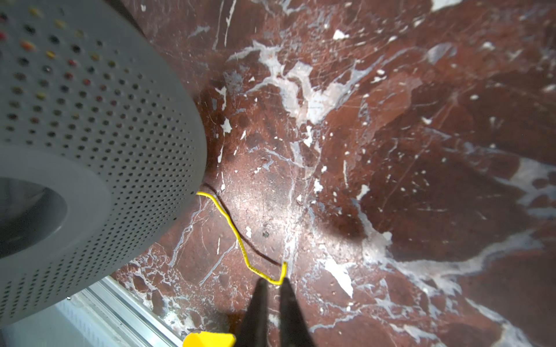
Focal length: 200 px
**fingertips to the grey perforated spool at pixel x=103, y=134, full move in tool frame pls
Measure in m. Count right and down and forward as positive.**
-0.069, -0.065, 0.020

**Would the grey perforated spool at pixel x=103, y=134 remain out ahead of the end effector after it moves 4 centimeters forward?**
No

